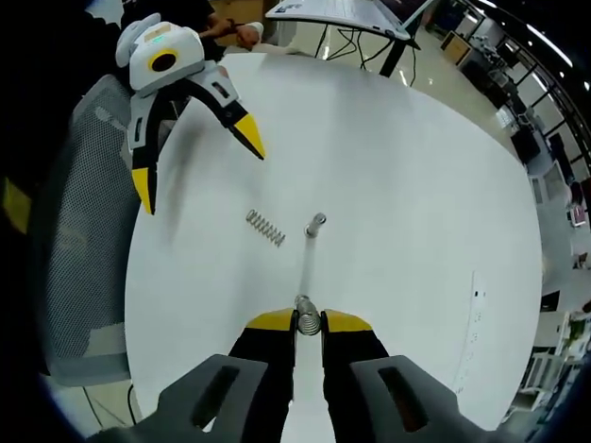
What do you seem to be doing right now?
You seem to be picking up or handling a small metal part with your gripper over a white table.

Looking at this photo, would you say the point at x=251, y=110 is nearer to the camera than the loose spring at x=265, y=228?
no

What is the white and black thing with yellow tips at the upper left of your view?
It's another two-fingered gripper, with its jaws open.

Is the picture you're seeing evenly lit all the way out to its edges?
No, the middle is bright but the corners are dark, especially on the left.

